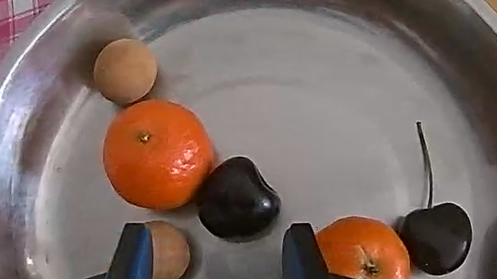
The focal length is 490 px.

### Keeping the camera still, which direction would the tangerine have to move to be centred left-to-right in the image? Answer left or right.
right

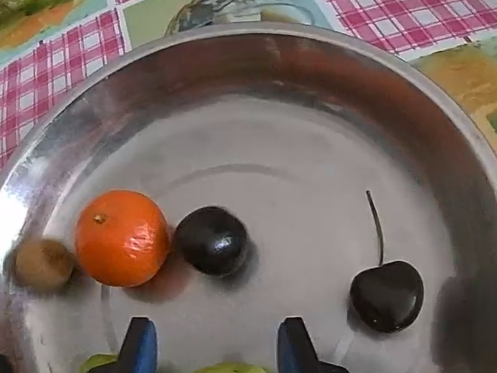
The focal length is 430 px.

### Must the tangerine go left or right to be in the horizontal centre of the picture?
right

